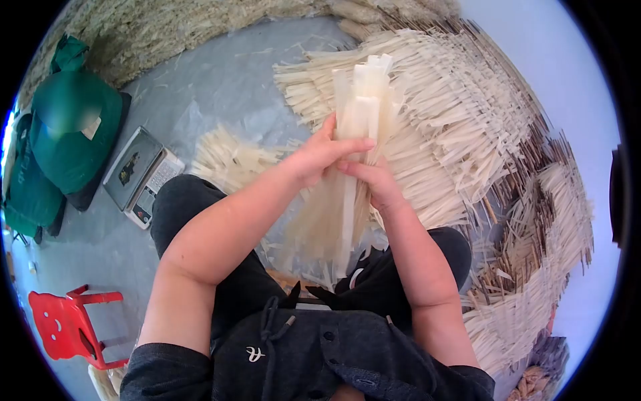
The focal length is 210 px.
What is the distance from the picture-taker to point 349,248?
0.327 m

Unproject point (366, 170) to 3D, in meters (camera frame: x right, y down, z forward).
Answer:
(0.077, -0.038, 0.289)

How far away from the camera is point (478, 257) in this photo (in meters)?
0.873

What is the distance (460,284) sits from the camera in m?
0.320

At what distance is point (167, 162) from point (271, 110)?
512mm

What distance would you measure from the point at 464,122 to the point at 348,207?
769mm

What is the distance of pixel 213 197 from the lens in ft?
1.004

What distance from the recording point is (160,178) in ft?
2.131

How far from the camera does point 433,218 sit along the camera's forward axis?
732 mm

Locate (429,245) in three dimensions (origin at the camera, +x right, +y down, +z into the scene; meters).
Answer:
(0.188, 0.079, 0.289)

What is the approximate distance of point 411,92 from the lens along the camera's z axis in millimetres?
720

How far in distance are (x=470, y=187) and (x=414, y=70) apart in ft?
1.861

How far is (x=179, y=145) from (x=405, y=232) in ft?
2.975

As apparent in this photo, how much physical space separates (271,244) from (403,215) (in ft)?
1.703

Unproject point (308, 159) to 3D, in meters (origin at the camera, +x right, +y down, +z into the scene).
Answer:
(-0.007, -0.049, 0.264)

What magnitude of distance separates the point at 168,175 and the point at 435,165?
1.078m

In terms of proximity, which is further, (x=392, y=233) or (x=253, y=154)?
(x=253, y=154)

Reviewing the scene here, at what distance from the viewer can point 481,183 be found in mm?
631

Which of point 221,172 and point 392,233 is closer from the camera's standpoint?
point 392,233

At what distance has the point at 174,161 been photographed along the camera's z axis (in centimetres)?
68.8
